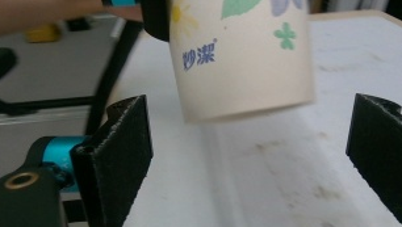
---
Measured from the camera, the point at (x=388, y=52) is 420 millimeters away.
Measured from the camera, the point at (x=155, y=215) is 222 millimeters away.
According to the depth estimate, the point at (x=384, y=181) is 82 millimeters from the camera.
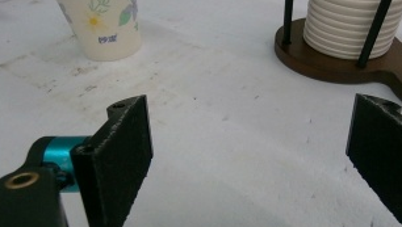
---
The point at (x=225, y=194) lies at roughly 144 millimeters from the camera.
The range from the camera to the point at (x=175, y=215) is 137 millimeters.
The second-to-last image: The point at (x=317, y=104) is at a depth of 324 millimeters.
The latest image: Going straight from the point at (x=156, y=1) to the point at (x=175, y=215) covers 302 millimeters.
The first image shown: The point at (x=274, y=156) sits 263 millimeters from the camera.
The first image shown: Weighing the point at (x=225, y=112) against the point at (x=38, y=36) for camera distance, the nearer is the point at (x=225, y=112).
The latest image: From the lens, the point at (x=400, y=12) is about 194 millimeters away.
